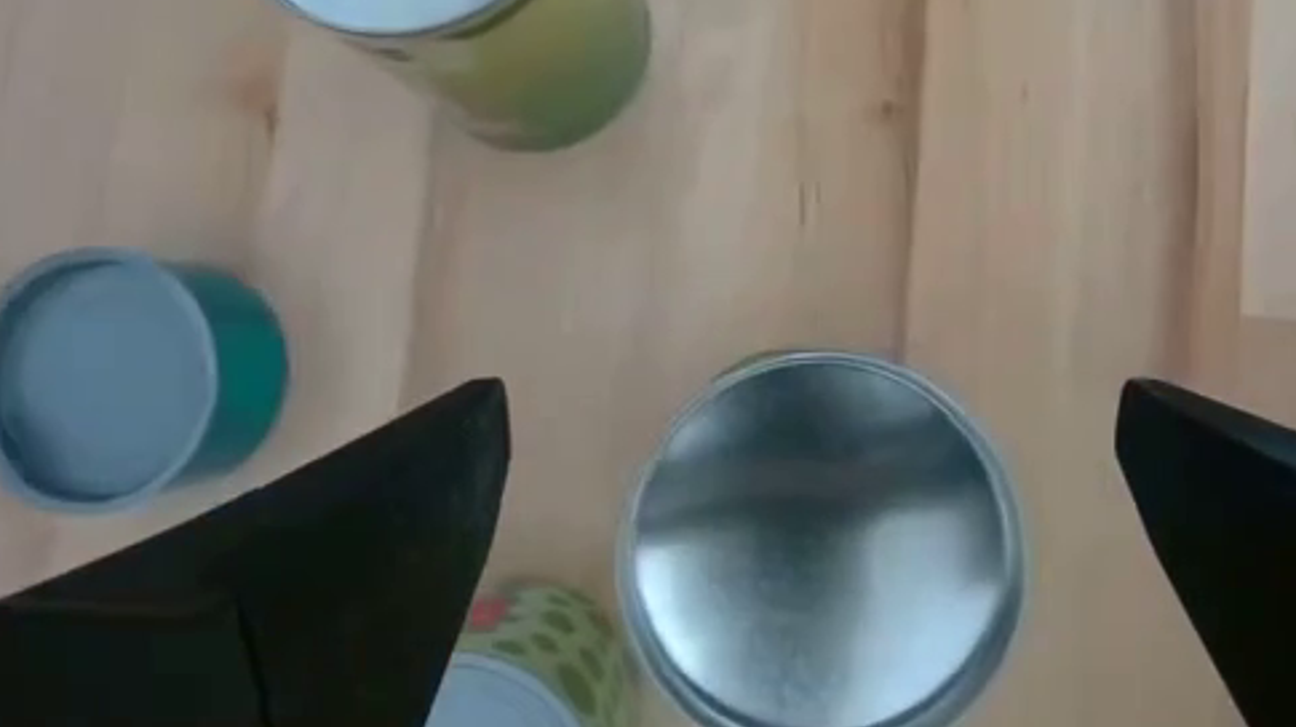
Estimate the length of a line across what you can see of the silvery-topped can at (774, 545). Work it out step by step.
Physical size ≈ 6.6 cm
Edge pixels: (623, 545), (1022, 545)
Apparent size = 1022 - 623 = 399 px
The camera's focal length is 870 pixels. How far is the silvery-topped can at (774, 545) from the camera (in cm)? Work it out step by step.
Depth = focal length · physical size / apparent size = 870 · 6.6 / 399 = 14.4 cm
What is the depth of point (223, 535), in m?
0.065
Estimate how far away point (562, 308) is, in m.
0.244
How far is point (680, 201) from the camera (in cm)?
24.6
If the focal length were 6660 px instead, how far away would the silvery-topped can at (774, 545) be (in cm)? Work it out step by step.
Depth = focal length · physical size / apparent size = 6660 · 6.6 / 399 = 110.2 cm
